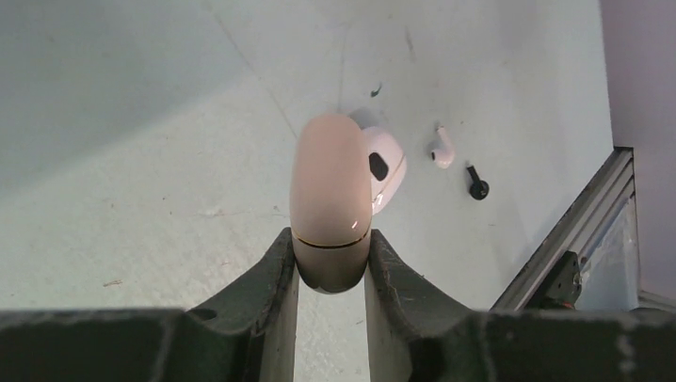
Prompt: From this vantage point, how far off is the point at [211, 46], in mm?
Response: 199 mm

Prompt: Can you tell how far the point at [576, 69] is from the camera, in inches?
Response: 17.5 in

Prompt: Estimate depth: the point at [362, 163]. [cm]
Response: 11.5 cm

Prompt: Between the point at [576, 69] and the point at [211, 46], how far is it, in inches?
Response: 16.3 in

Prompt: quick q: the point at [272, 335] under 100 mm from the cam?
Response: Yep

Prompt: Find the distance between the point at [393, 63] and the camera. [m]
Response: 0.274 m

